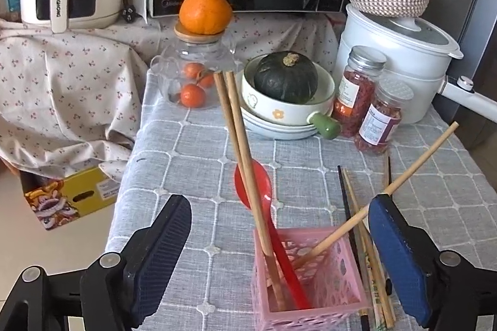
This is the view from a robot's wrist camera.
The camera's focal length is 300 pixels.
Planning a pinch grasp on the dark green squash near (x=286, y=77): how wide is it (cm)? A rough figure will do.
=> 10cm
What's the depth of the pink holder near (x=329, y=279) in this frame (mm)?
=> 239mm
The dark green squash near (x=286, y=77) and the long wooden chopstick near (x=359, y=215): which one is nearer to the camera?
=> The long wooden chopstick
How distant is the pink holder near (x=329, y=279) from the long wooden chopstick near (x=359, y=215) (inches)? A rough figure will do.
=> 3in
